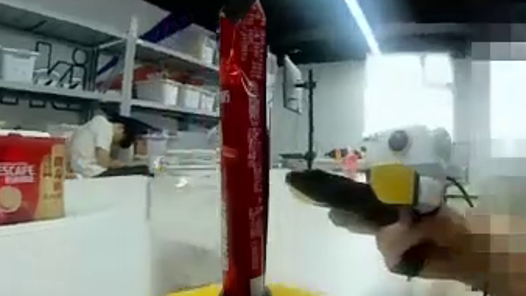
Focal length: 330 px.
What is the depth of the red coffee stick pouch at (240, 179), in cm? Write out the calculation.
True size ≈ 1.2 cm
Edges: (221, 180), (266, 179)
Apparent size = sqrt((266 - 221)^2 + (180 - 179)^2) = 45 px
Depth = focal length * true size / apparent size = 330 * 1.2 / 45 = 8.8 cm
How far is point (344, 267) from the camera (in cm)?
43.6
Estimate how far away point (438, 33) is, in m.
4.240
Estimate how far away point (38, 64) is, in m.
2.432
